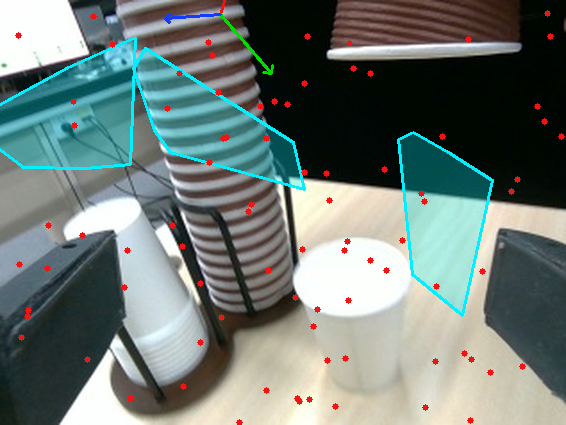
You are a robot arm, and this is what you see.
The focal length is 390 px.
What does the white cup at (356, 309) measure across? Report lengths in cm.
About 5.9 centimeters.
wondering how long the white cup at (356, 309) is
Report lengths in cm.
Around 10.6 centimeters, longest side.
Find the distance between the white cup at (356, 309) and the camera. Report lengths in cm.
Looks like 22.8 centimeters.
